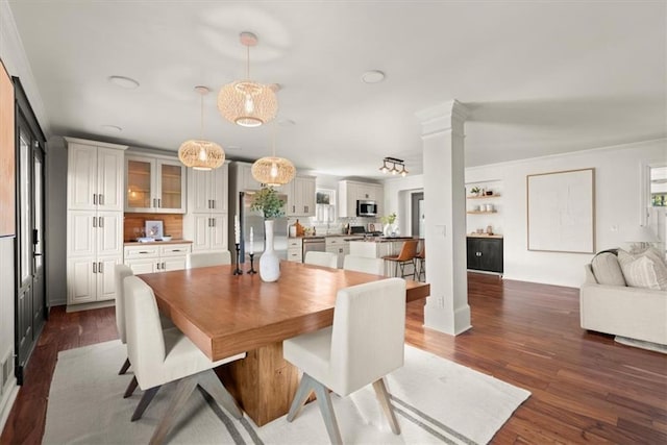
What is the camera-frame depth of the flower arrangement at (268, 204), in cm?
256.1
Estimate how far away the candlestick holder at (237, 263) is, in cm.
262.1
